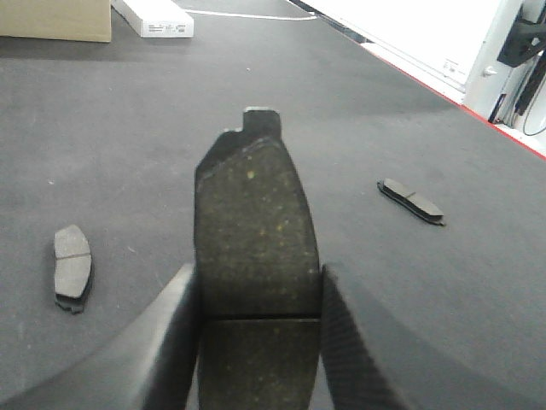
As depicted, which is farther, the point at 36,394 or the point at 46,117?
the point at 46,117

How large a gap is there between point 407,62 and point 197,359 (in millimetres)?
1243

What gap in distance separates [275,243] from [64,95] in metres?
0.73

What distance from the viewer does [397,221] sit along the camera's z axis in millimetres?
592

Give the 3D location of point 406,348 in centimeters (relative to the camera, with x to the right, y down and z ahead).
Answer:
(2.7, 3.0, 8.0)

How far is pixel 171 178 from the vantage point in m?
0.59

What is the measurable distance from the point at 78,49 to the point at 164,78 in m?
0.22

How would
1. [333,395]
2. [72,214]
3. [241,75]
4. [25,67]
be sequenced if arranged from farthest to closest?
1. [241,75]
2. [25,67]
3. [72,214]
4. [333,395]

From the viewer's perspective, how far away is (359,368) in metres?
0.08

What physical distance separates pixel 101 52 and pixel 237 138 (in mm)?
921

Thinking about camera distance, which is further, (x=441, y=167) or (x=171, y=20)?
(x=171, y=20)

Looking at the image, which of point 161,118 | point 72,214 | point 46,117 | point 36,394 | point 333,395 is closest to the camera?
point 36,394

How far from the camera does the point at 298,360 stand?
0.414 ft

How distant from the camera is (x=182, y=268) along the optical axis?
12.3cm

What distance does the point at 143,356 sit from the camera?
0.08 meters

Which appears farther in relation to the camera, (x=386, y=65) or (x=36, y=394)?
(x=386, y=65)

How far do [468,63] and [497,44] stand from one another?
7.4 cm

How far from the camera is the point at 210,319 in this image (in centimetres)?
12.2

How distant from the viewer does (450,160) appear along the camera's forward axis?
0.78 m

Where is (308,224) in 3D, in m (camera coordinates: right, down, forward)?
(0.014, 0.011, 0.127)

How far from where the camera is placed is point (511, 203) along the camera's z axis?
68.4cm

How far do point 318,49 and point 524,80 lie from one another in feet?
2.97

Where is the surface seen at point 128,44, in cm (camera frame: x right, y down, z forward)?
(-31.6, -33.5, 100.1)
